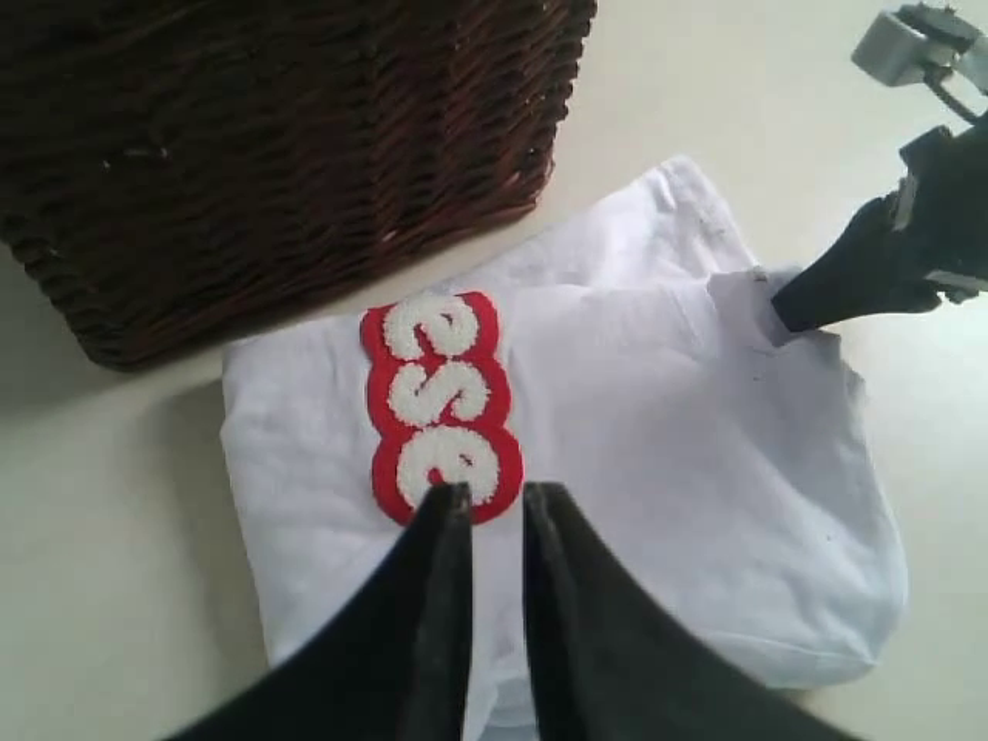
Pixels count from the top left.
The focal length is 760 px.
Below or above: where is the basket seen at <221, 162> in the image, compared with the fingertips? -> Above.
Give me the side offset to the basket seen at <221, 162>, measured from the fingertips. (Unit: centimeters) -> Left by 10.6 cm.
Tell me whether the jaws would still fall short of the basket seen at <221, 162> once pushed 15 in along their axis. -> No.
